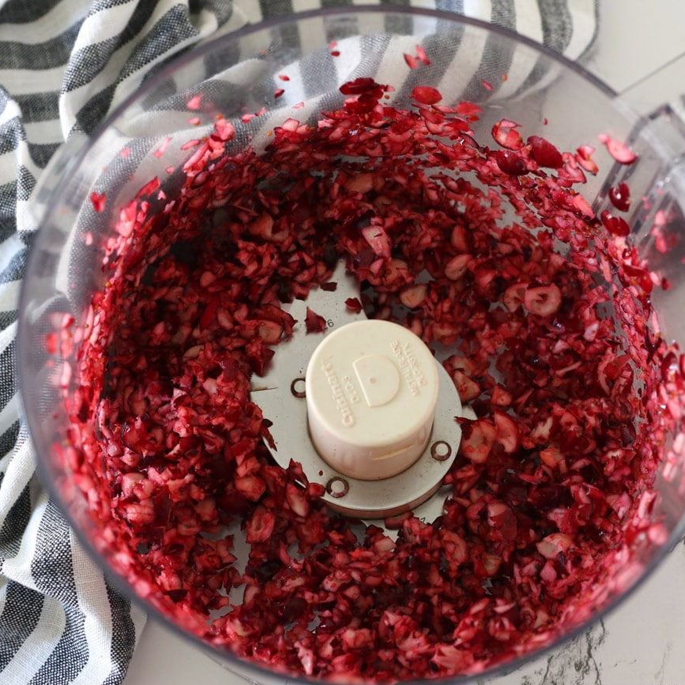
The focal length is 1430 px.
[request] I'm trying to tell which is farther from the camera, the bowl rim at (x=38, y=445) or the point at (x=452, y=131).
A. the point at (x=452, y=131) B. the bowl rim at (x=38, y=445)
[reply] A
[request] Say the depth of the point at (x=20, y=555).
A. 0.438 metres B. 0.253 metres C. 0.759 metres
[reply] A
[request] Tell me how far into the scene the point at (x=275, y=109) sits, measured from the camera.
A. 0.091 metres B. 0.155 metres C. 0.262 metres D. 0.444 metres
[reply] D
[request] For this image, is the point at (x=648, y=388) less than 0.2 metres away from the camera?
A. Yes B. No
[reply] B
